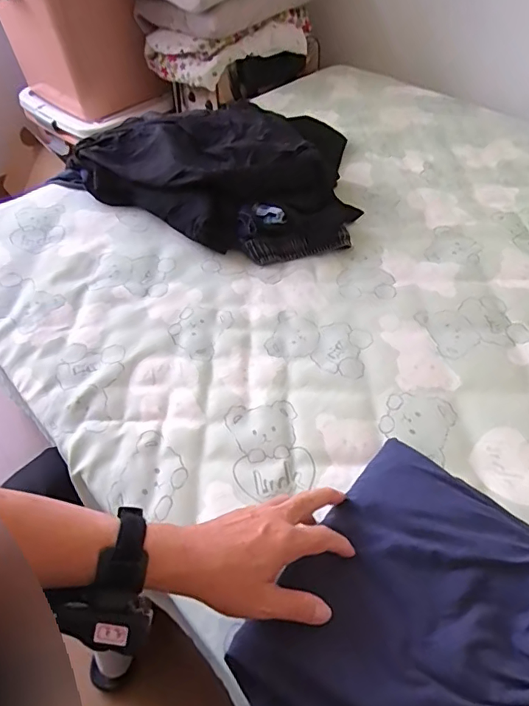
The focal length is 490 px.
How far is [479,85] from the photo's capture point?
1782 mm

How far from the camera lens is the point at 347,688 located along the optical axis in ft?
1.311

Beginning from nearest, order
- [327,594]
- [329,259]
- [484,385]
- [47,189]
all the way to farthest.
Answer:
[327,594] → [484,385] → [329,259] → [47,189]

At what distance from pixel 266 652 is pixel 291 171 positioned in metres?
0.720

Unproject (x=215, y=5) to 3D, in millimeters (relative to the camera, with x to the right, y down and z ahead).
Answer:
(-123, -880, 1180)

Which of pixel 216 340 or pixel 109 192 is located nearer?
pixel 216 340

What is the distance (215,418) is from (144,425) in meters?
0.088

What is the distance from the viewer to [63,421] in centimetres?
61.0

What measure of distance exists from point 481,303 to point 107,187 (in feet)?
2.216

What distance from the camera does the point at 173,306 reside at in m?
0.744

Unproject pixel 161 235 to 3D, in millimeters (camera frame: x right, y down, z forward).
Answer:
(-180, -206, 833)

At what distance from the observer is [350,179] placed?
971mm

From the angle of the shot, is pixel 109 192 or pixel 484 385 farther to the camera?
pixel 109 192

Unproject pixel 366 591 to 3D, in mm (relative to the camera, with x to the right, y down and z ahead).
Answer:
(91, 214, 453)

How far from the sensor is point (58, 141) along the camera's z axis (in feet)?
4.969

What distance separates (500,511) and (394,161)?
0.771 metres

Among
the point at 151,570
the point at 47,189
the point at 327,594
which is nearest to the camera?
the point at 151,570

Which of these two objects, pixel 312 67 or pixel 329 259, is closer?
pixel 329 259

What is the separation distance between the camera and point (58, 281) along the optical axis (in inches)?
30.26

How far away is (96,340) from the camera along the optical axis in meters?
0.692

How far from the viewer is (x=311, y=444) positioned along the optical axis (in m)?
0.586

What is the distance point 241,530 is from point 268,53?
1.301 m

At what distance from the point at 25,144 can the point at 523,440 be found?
1721mm
